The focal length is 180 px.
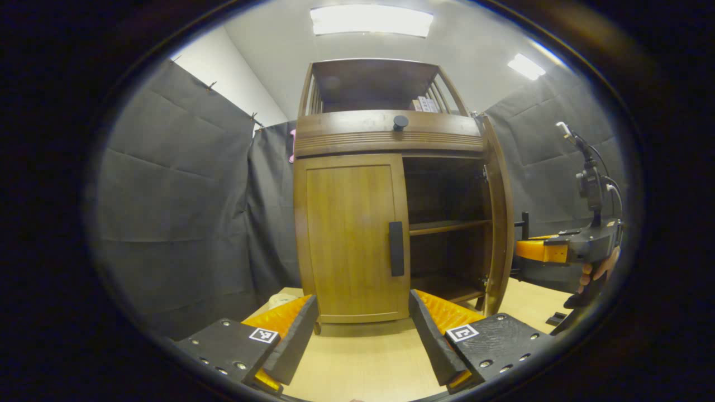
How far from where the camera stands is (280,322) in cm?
8.3

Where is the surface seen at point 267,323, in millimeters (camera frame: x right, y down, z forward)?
(-55, 84, 77)

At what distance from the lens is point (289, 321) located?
0.086 meters

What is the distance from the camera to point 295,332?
0.077 meters

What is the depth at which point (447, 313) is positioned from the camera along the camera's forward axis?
0.086m

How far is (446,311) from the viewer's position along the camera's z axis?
0.089 metres

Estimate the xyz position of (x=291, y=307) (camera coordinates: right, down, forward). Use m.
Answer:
(-0.048, 0.087, 0.106)

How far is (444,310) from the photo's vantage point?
0.091 m

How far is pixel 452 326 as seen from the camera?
0.070 meters

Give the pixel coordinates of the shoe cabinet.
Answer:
(385, 134)

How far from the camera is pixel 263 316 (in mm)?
84
